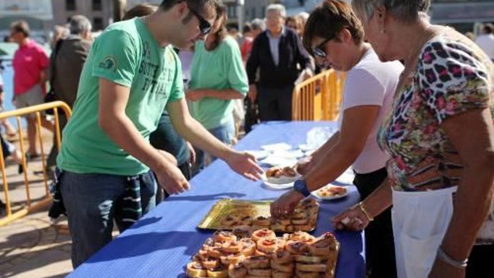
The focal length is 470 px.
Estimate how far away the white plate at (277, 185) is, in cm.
249.2
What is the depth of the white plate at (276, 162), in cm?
301.2
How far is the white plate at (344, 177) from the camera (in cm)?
263.3
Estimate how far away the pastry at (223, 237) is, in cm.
170.2
